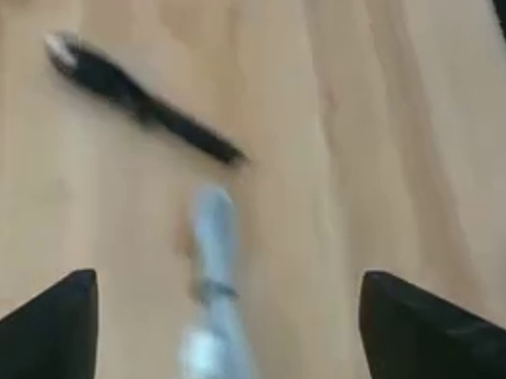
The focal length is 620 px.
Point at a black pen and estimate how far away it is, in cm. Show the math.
Position in the image: (142, 110)
Endpoints: (46, 40), (228, 165)
Size in pixels = sqrt((228 - 46)^2 + (165 - 40)^2) = 221 px
Actual size: about 13.1 cm
Depth = focal length * actual size / size in pixels = 620 * 13.1 / 221 = 36.8 cm
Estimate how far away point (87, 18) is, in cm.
39.6
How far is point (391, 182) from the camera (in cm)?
40.1
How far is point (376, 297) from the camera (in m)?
0.099
